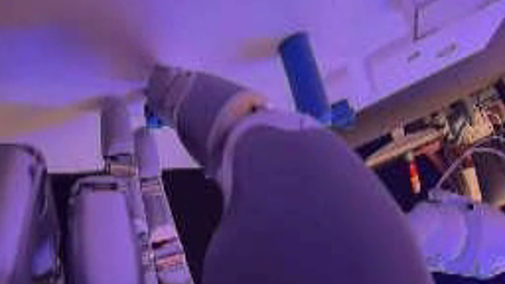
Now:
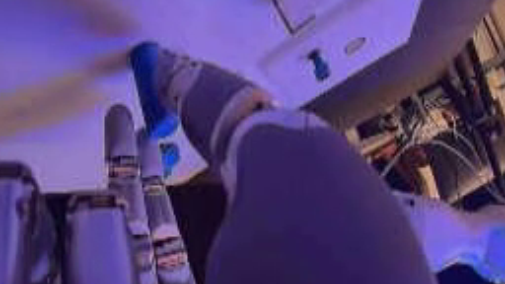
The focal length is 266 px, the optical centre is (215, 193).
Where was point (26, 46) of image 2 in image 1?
[188, 11]
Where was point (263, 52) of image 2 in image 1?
[376, 51]
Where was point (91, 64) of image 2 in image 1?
[240, 42]
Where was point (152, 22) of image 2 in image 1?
[309, 11]
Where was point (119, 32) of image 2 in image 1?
[278, 15]
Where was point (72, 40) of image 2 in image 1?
[234, 14]
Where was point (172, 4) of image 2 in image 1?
out of view
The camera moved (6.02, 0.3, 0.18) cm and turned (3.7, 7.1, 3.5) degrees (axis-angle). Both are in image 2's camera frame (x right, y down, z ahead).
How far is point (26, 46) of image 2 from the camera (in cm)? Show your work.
Match in image 1: (188, 11)
Lens distortion: too large to triangulate
Depth by eye ≈ 9.7 cm
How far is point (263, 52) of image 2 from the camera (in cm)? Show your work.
Match in image 1: (376, 51)
Lens distortion: too large to triangulate
Depth by eye ≈ 18.9 cm
